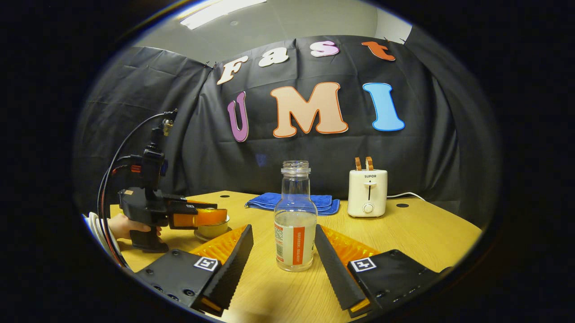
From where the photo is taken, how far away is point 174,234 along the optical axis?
234 millimetres

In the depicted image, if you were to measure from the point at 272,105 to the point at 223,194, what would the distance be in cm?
61.8

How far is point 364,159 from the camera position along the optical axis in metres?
0.55

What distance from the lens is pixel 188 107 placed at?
2.802 ft

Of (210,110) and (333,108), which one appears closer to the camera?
(333,108)

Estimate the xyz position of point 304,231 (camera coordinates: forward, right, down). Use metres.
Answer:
(0.155, 0.020, 0.089)

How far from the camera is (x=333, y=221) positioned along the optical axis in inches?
14.50

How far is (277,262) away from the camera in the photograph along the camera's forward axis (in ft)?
0.58

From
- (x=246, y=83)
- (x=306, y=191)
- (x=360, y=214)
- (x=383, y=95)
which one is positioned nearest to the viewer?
(x=306, y=191)

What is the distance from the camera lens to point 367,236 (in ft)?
0.82

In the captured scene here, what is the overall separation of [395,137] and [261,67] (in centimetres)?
92.3

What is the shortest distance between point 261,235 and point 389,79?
2.977 feet

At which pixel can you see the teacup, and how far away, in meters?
(214, 230), 0.239 meters

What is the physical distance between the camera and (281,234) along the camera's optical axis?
0.16 meters

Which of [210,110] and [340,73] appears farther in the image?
[210,110]

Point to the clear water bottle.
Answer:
[294,224]

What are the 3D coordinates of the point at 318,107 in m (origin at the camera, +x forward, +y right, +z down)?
(0.617, 0.147, -0.308)

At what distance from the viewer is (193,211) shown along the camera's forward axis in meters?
0.21

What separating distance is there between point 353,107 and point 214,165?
87.5 centimetres
